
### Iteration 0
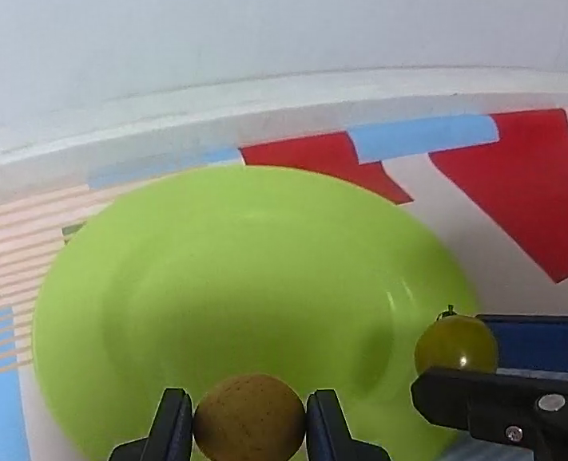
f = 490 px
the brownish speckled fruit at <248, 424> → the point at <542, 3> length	46.9 cm
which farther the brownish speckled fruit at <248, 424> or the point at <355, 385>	the point at <355, 385>

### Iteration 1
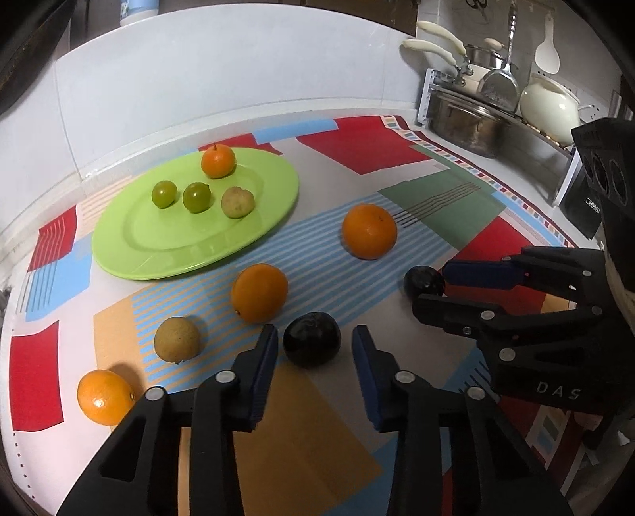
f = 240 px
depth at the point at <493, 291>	16.1 cm
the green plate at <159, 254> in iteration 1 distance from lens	16.0 cm

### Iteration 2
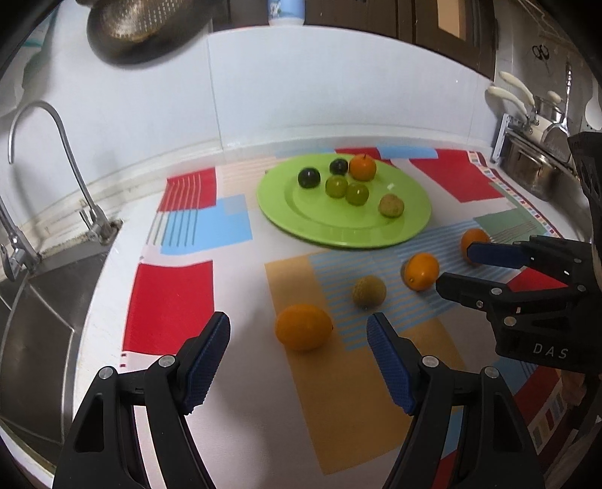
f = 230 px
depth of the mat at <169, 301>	18.0 cm

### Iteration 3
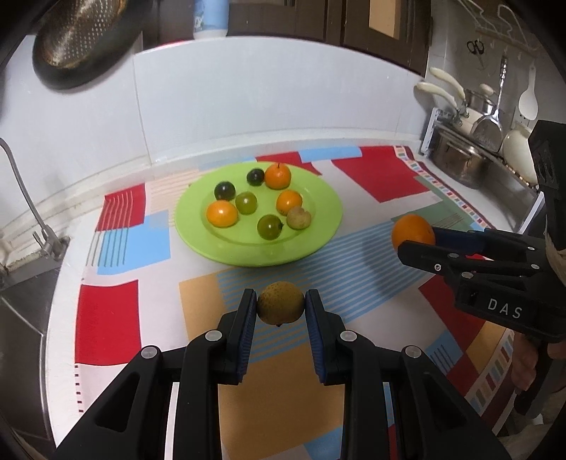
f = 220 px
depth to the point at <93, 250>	21.0 cm
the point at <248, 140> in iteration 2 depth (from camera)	34.4 cm
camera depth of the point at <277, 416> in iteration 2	12.1 cm
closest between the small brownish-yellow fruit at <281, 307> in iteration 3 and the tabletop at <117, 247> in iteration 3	the small brownish-yellow fruit
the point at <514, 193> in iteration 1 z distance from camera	30.7 cm
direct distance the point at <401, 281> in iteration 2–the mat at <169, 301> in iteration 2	20.9 cm
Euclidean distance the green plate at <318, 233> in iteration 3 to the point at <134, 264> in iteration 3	22.3 cm
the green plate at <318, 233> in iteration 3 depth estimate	24.4 cm
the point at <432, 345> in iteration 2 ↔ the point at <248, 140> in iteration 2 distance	37.6 cm
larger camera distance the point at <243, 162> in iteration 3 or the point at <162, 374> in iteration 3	the point at <243, 162> in iteration 3
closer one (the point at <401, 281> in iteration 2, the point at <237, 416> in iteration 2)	the point at <237, 416> in iteration 2
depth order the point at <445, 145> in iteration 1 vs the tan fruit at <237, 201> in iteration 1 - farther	the point at <445, 145> in iteration 1
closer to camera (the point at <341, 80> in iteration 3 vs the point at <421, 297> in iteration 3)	the point at <421, 297> in iteration 3
